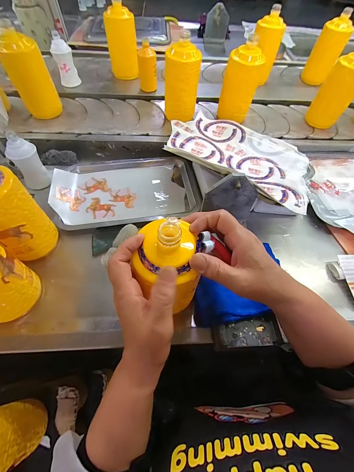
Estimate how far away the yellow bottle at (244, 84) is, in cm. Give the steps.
Opposite edges: (254, 35), (229, 120)
True size ≈ 24.0 cm
Size in the image = √((254 − 229)² + (120 − 35)²) = 89 px
Focal length ≈ 210 px
Distance = focal length × true size ÷ size in the image = 210 × 24.0 ÷ 89 = 56.6 cm
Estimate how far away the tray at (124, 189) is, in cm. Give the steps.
Opposite edges: (48, 200), (196, 182)
True size ≈ 35.0 cm
Size in the image = √((196 − 48)² + (200 − 182)²) = 149 px
Distance = focal length × true size ÷ size in the image = 210 × 35.0 ÷ 149 = 49.3 cm
